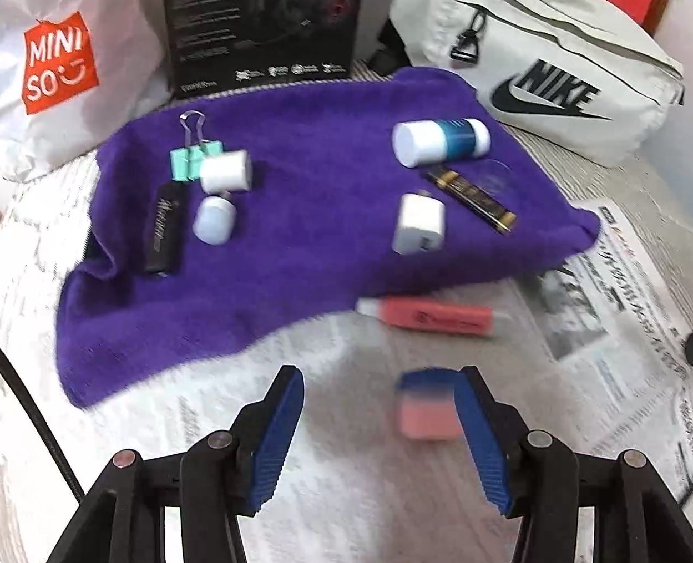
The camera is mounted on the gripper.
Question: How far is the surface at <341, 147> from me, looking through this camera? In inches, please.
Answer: about 10.6 inches

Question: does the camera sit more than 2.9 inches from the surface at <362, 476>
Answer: yes

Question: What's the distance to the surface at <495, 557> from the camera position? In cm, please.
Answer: about 11.5 centimetres

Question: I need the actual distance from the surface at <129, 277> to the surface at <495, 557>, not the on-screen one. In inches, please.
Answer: about 10.3 inches

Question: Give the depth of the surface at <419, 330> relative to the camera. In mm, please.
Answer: about 190 millimetres

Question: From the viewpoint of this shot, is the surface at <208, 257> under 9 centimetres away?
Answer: no

